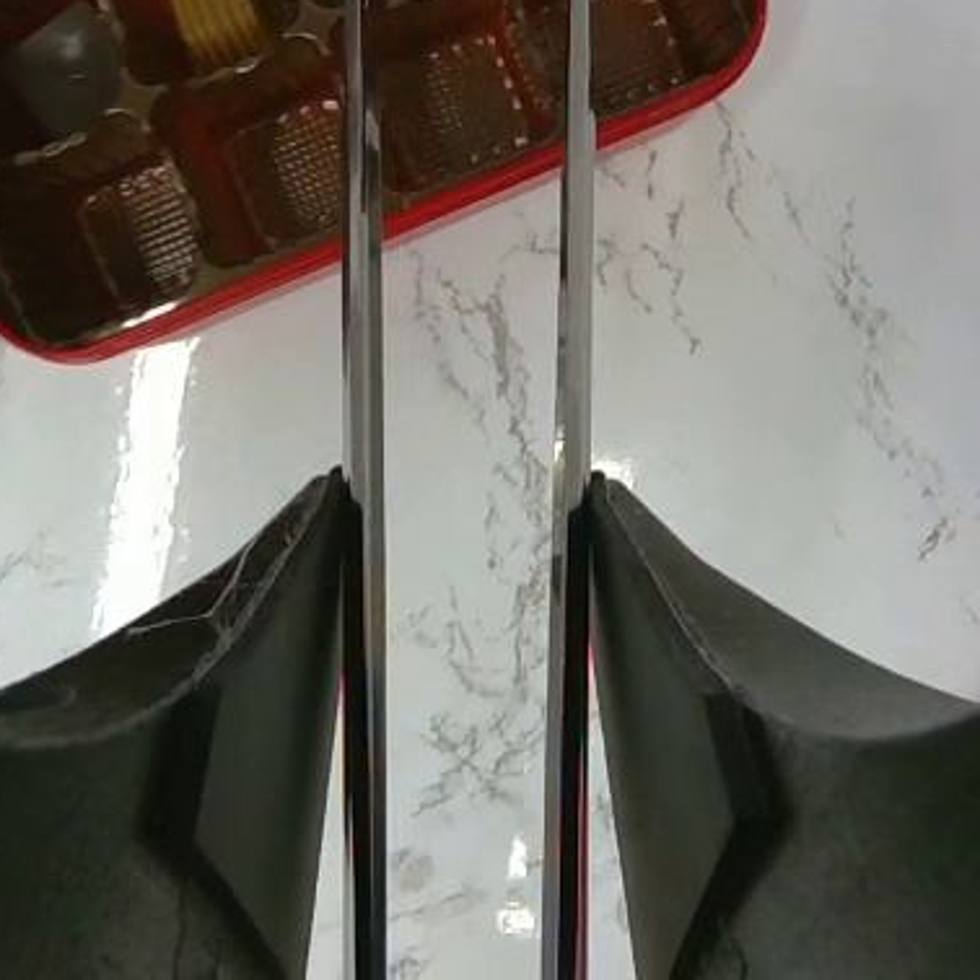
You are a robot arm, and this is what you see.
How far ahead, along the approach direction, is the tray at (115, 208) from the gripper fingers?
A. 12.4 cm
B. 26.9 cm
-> A
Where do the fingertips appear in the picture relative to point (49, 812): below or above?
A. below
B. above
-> B
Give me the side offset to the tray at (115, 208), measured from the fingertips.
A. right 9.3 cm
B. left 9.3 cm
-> B
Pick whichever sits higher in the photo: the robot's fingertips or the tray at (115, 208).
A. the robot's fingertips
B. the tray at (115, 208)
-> B
